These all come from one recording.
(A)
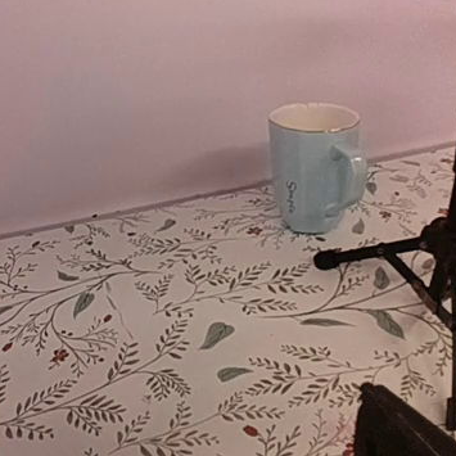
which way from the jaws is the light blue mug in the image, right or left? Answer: Right.
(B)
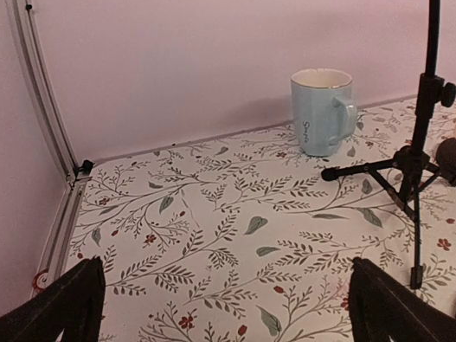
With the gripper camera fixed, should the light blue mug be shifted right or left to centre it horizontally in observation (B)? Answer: Left.
